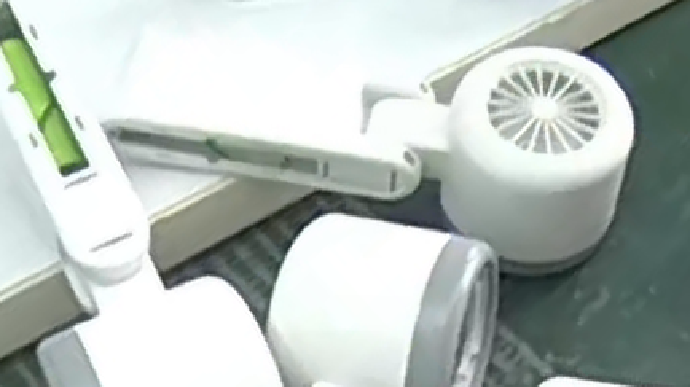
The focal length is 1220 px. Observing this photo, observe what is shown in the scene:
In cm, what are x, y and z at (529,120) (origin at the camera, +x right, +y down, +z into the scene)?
(5.7, -2.3, 37.3)

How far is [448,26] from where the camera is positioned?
1.567 feet

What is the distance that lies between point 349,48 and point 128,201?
0.163 m

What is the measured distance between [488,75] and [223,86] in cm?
13.9

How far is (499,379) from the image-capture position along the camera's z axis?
1.231ft

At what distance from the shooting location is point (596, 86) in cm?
38.2

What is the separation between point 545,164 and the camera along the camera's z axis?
14.41 inches

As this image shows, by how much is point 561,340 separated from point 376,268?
73mm

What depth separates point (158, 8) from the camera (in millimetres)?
475

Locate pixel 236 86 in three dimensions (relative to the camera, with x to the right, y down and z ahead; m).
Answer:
(-0.043, -0.043, 0.489)

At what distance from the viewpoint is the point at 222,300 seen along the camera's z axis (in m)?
0.342

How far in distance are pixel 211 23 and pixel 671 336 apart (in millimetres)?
216

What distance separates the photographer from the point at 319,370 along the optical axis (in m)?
0.334

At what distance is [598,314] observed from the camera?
389 mm

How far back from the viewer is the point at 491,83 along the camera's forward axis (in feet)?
1.260

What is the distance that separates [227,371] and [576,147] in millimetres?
125

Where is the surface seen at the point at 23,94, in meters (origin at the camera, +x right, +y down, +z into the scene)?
(-0.095, -0.030, 0.367)

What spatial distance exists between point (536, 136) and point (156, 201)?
0.126m
